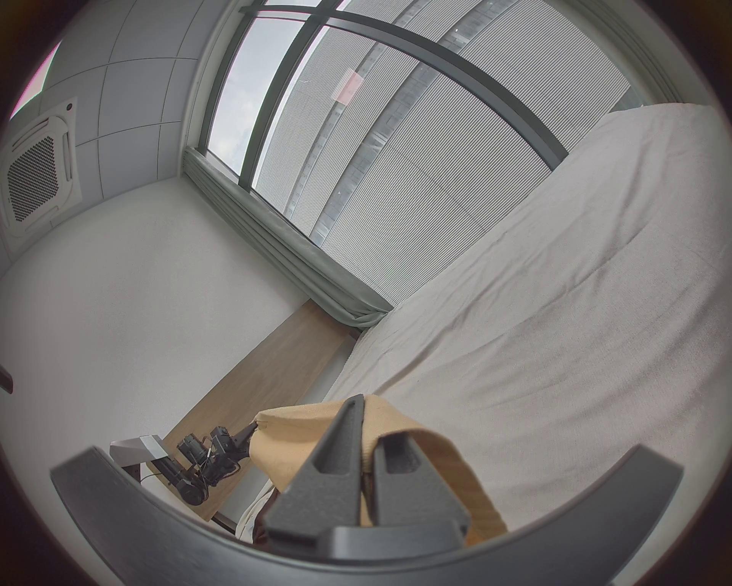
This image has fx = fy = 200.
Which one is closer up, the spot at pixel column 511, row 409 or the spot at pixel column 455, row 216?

The spot at pixel column 511, row 409.

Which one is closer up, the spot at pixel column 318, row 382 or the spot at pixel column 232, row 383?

The spot at pixel column 232, row 383.

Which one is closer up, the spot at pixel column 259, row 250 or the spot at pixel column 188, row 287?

The spot at pixel column 188, row 287.

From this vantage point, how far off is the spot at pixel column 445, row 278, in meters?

0.888 m, roughly.

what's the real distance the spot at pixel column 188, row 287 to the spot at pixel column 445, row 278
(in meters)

My estimate is 1.545 m.

